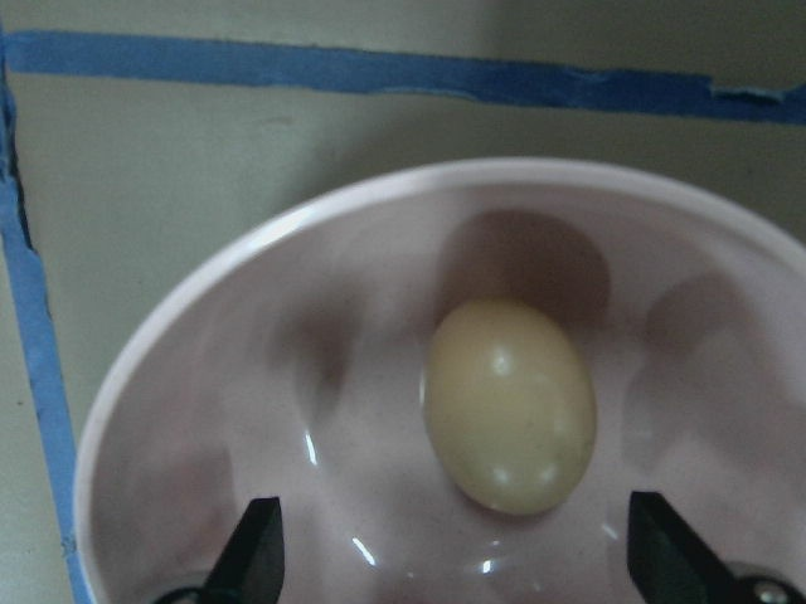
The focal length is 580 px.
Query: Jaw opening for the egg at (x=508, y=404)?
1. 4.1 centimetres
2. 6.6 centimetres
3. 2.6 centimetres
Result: 1.
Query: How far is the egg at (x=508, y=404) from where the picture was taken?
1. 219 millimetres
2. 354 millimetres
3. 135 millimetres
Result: 3.
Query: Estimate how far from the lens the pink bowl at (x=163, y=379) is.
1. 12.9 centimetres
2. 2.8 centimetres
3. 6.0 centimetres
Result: 1.
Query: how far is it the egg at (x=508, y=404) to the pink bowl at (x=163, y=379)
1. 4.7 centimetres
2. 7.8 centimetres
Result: 2.
